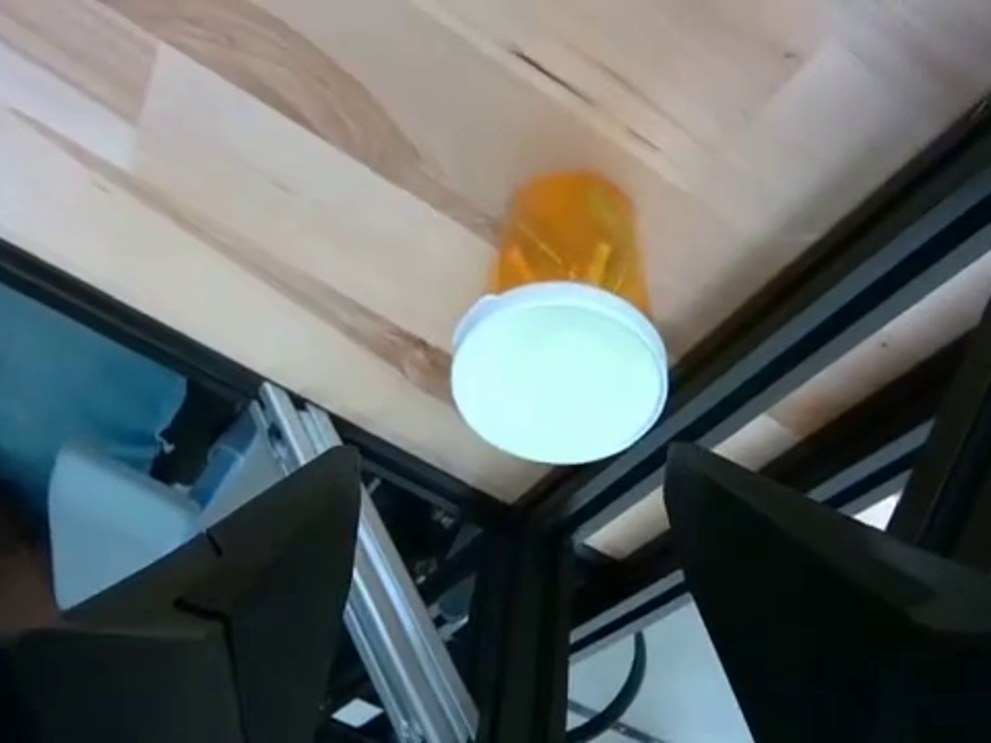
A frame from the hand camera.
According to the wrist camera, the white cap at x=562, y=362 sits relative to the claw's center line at 0.8 centimetres up.
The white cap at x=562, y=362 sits 13.9 centimetres from the camera.
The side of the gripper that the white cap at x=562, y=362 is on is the right.
